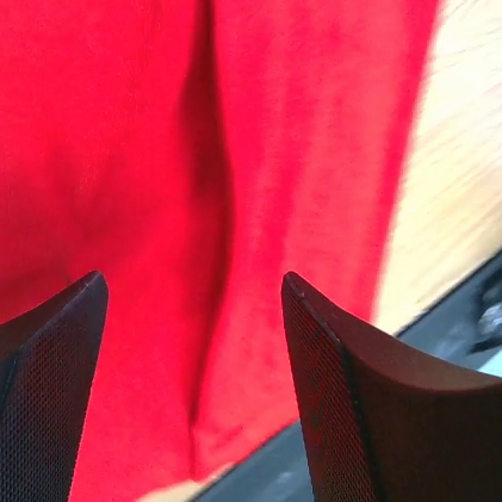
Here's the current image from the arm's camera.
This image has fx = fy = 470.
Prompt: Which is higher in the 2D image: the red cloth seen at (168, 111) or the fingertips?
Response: the red cloth seen at (168, 111)

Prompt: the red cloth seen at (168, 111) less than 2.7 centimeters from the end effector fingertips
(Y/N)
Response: N

